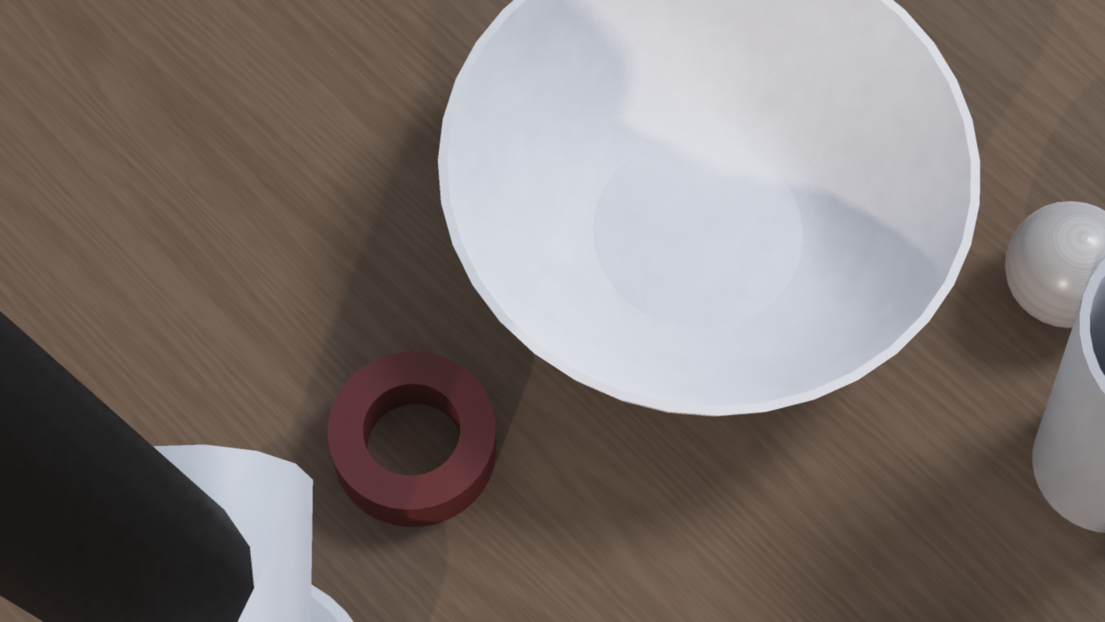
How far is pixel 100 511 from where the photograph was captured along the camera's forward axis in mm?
454

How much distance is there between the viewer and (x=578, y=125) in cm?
76.0

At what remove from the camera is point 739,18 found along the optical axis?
757 mm

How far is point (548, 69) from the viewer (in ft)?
2.456

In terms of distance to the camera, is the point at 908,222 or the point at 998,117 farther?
the point at 998,117

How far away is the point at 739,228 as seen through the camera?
754mm

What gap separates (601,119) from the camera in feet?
2.506

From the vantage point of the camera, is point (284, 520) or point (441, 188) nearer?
point (284, 520)

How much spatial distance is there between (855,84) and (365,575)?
239 mm

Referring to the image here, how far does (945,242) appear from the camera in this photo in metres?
0.705

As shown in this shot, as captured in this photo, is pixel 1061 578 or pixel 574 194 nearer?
pixel 1061 578

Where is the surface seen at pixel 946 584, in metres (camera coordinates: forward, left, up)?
(0.708, -0.129, -0.090)

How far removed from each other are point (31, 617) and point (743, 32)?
1.029ft

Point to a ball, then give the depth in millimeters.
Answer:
[1055, 260], 711 millimeters

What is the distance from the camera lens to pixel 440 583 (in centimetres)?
70.8

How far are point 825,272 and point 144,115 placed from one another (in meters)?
0.249

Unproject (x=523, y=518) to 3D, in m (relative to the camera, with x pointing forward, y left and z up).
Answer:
(0.717, 0.010, -0.069)

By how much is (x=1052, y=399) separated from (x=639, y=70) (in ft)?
0.624
